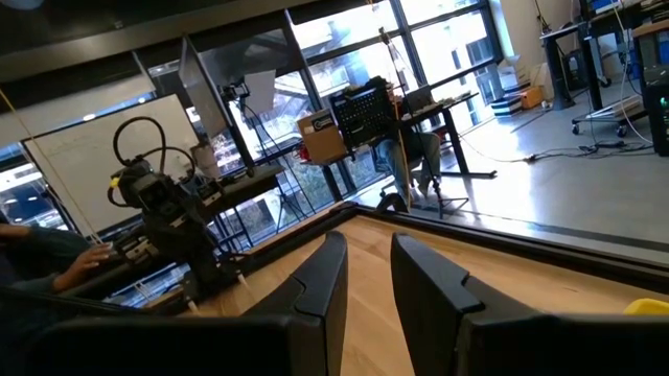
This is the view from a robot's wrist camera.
Depth reading at the spot at (370,184)?
Around 4.09 meters.
Depth reading at the spot at (252,29)?
Around 3.74 meters.
Depth reading at the spot at (456,104)?
Around 3.04 meters.
